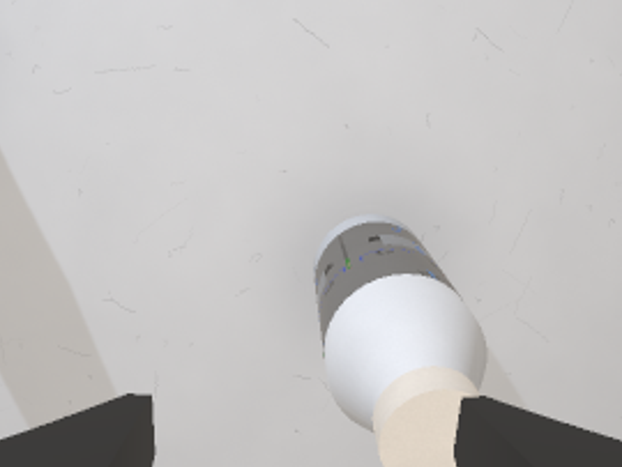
Let me know the depth of the bottle at (x=397, y=346).
A: 10cm
B: 18cm
C: 6cm

B: 18cm

Of pixel (x=374, y=465) and pixel (x=473, y=346), which sits deeper in the scene?
A: pixel (x=374, y=465)
B: pixel (x=473, y=346)

A: pixel (x=374, y=465)

Please report the distance between the lens and pixel (x=54, y=360).
A: 4cm
B: 31cm
C: 8cm
D: 16cm

B: 31cm

I'm wondering how far the bottle at (x=397, y=346) is from pixel (x=81, y=261).
A: 27cm
B: 17cm

B: 17cm

How far does pixel (x=164, y=24) lie from the point of view of this shot?
A: 27cm
B: 10cm
C: 16cm

A: 27cm

For this image, is pixel (x=266, y=419) less than 80cm away from the camera?
A: No
B: Yes

B: Yes

